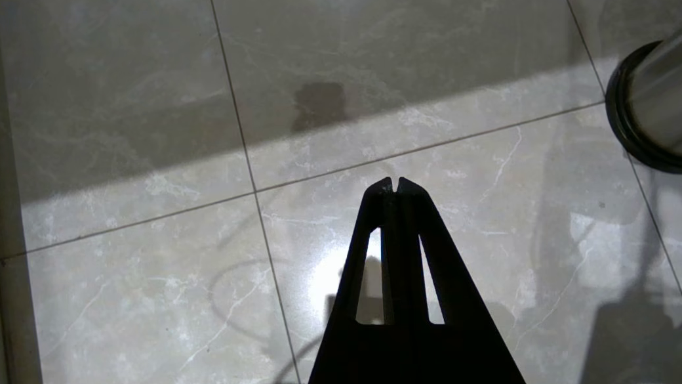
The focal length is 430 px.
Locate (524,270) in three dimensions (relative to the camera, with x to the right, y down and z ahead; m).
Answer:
(0.291, 0.124, 0.657)

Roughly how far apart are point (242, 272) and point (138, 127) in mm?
309

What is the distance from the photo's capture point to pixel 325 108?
74.0 cm

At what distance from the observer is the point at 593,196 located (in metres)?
0.68

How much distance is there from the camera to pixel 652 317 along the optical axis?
24.74 inches

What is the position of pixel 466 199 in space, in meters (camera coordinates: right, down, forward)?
(0.205, 0.014, 0.689)

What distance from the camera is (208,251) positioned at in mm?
686

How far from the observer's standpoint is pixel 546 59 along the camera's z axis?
0.74m

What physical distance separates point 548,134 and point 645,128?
5.64 inches

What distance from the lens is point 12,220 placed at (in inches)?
28.39

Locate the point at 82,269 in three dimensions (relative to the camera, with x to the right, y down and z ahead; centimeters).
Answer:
(-41.2, 12.5, 69.4)

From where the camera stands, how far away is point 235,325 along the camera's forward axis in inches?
25.82

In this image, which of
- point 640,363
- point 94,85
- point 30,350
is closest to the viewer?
point 640,363

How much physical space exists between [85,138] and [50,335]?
32.3cm

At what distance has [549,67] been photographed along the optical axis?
73.9 centimetres

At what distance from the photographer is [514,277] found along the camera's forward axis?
655 mm

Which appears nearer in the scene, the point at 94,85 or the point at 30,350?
the point at 30,350

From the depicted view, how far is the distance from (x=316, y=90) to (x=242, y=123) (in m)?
0.14

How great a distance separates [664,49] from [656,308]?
391mm

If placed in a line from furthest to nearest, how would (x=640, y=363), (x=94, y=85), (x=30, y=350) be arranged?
(x=94, y=85), (x=30, y=350), (x=640, y=363)

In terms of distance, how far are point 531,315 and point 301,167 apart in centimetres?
43.3

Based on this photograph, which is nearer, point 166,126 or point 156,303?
point 156,303
